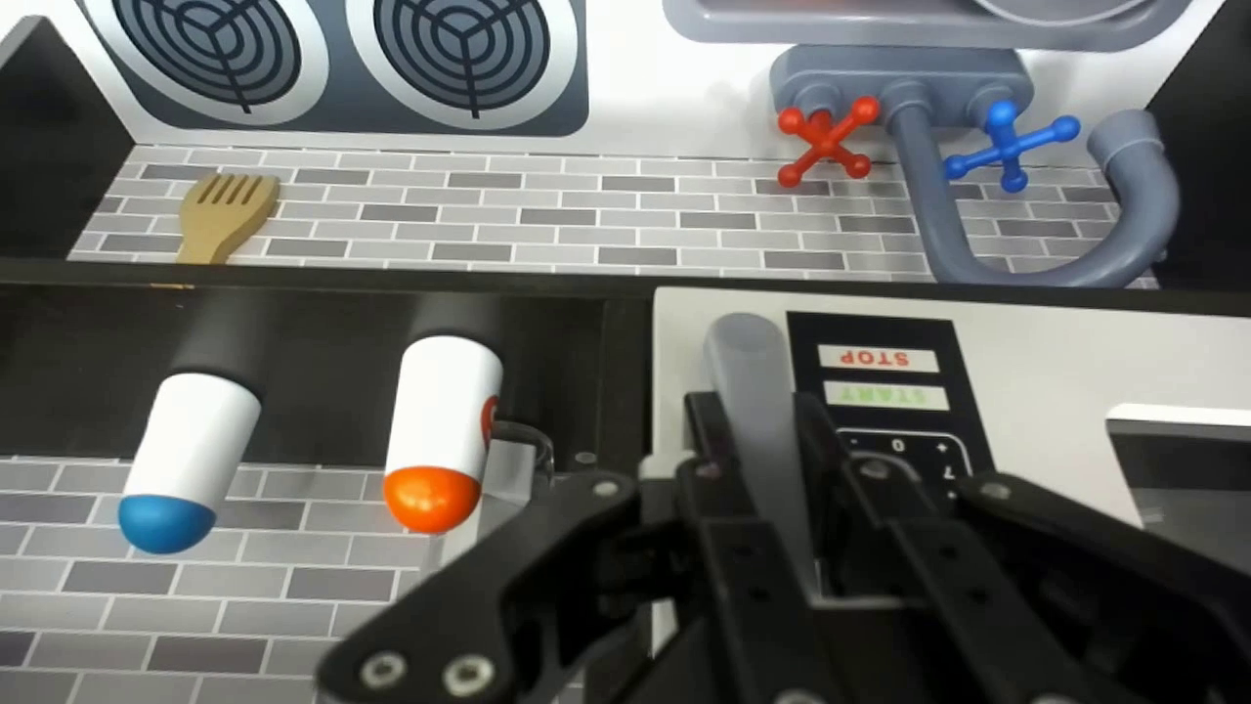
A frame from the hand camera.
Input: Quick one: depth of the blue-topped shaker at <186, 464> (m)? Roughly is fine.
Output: around 0.23 m
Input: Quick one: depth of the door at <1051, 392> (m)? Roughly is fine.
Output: around 0.20 m
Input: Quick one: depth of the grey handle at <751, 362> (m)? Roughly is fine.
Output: around 0.17 m
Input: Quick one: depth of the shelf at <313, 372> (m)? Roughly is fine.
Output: around 0.25 m
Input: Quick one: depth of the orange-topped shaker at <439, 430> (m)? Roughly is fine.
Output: around 0.21 m
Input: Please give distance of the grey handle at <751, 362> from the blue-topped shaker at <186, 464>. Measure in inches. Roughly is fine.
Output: around 7 in
